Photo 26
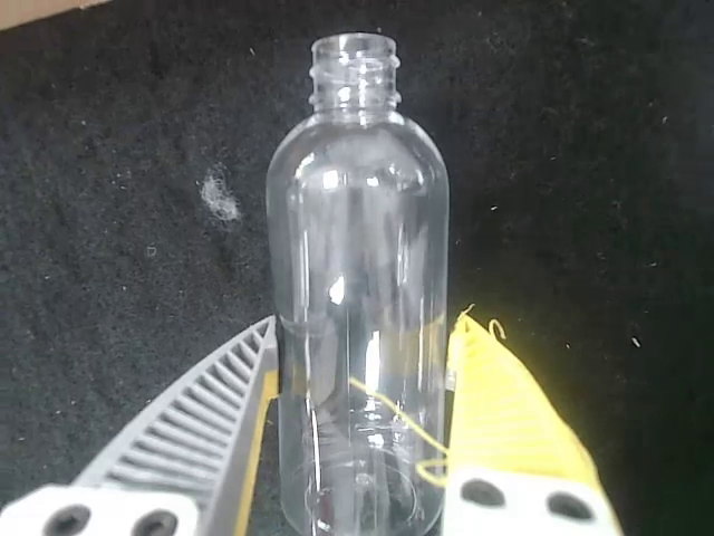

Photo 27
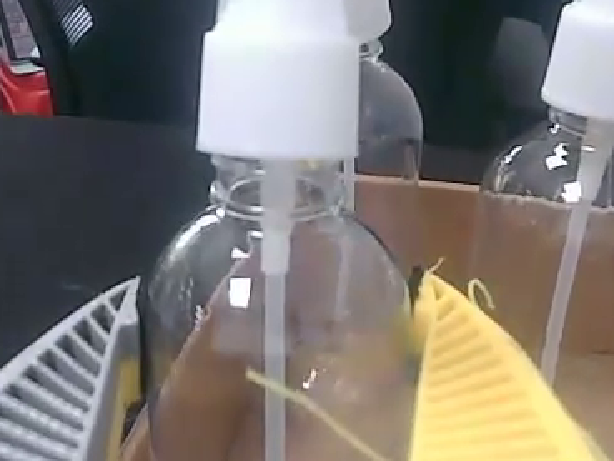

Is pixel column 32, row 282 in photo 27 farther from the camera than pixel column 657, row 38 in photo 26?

Yes.

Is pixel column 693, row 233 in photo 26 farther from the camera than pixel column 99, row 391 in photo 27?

Yes.

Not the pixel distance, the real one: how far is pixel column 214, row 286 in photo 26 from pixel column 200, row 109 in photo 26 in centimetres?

Approx. 5.1 cm.

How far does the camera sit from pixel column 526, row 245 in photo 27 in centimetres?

Approx. 15.0 cm.

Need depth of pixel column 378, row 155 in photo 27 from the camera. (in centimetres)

Approx. 17.3 cm.

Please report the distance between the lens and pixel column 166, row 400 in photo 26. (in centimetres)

Approx. 9.7 cm.

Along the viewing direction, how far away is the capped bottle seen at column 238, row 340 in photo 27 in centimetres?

Approx. 11.1 cm.

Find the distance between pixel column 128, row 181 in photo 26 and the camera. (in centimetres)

Approx. 14.9 cm.

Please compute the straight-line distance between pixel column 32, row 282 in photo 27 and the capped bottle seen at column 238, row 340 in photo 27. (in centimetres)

Approx. 17.5 cm.

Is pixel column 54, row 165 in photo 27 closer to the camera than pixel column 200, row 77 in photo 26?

No.

